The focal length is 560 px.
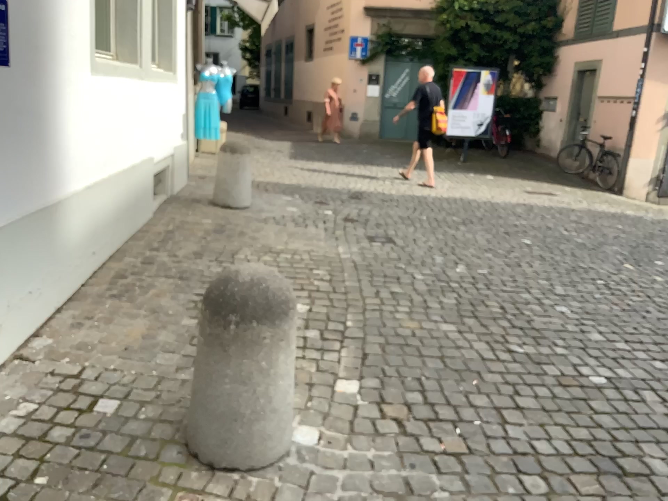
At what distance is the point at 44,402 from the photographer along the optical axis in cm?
220

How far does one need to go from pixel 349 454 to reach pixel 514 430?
29.9 inches

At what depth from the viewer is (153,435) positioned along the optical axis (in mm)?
2084

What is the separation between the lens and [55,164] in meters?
2.86

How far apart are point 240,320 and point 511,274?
10.6 feet

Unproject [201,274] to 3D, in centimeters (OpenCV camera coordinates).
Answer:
(-87, 16, 380)

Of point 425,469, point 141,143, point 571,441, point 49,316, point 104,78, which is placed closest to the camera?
point 425,469

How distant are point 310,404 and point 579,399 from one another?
1.32 meters

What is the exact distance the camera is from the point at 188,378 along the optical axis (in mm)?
2504

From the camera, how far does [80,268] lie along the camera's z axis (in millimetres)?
3264

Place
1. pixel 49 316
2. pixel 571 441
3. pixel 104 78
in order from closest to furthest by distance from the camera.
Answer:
pixel 571 441
pixel 49 316
pixel 104 78

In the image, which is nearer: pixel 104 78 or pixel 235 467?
pixel 235 467

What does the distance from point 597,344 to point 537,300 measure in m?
0.69

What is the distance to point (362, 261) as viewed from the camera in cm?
446

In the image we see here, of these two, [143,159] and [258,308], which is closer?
[258,308]

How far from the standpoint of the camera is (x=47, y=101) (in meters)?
2.74

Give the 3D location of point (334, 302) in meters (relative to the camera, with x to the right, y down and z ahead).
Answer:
(0.03, 0.33, 3.57)

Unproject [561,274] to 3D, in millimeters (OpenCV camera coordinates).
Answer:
(1976, 197, 4762)

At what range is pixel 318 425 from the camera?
228 centimetres

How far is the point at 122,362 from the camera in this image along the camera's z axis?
256 centimetres

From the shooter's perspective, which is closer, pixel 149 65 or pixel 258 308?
pixel 258 308

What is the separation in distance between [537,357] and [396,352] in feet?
2.64

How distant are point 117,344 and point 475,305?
7.43ft
